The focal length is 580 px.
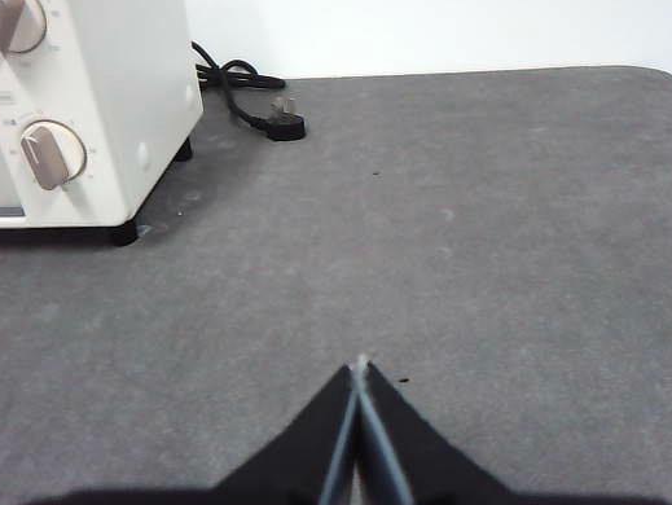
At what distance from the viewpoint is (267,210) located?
0.448 meters

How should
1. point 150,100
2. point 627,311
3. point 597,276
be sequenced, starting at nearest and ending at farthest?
point 627,311 < point 597,276 < point 150,100

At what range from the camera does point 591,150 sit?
51.8 centimetres

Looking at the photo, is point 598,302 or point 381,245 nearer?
point 598,302

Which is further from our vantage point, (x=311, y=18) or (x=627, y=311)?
(x=311, y=18)

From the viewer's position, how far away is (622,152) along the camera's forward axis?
1.679 feet

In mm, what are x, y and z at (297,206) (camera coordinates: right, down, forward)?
(-30, -35, 450)

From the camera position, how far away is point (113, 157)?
1.174ft

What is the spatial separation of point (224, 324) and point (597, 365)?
20.2cm

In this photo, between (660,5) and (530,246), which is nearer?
(530,246)

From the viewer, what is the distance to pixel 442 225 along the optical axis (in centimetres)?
41.7

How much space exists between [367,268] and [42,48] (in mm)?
219

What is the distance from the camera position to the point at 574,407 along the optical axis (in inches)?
10.66

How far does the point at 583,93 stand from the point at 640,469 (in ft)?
1.669

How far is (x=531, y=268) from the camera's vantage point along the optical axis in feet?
1.206

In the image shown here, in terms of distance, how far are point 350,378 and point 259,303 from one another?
0.236 metres

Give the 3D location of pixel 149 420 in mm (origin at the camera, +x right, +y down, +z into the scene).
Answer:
(-87, 79, 278)

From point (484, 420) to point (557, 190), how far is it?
0.817 ft

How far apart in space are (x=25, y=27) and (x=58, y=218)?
0.375ft

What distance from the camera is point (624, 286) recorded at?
347mm

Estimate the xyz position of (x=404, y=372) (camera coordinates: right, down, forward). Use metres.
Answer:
(0.035, 0.061, 0.295)

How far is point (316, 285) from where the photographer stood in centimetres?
36.3

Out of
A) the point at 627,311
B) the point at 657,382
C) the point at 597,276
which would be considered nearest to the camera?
the point at 657,382
